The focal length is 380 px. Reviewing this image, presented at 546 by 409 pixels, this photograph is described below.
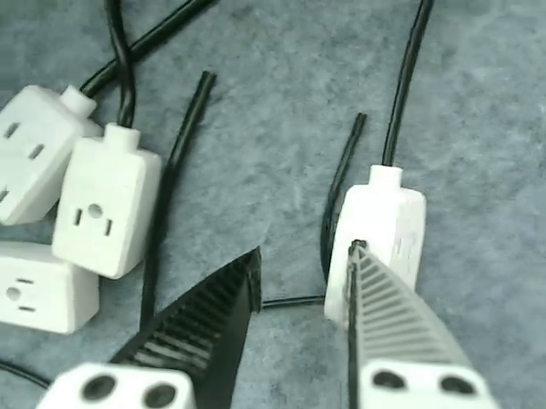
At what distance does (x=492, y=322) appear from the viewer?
0.497 feet

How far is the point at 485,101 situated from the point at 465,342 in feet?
0.305

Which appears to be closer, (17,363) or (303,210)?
(303,210)

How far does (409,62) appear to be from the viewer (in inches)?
5.42

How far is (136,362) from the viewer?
0.082 m

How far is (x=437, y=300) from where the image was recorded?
152 millimetres

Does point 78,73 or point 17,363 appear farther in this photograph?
point 17,363

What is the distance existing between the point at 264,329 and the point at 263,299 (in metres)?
0.013

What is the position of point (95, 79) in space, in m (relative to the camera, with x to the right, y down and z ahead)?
(-0.067, -0.047, 0.146)

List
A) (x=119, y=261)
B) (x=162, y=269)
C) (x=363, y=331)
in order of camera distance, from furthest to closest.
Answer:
(x=162, y=269) > (x=119, y=261) > (x=363, y=331)

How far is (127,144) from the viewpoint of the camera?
0.138 m

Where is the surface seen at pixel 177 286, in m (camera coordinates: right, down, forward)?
(-0.040, 0.035, 0.164)

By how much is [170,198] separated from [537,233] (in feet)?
0.464

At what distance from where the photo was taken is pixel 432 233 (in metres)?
0.148

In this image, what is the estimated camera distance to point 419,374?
7.4 cm

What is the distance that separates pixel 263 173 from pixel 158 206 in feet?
0.144

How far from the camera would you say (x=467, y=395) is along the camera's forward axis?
0.070 m

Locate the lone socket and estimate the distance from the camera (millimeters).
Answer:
[387,221], 121 millimeters
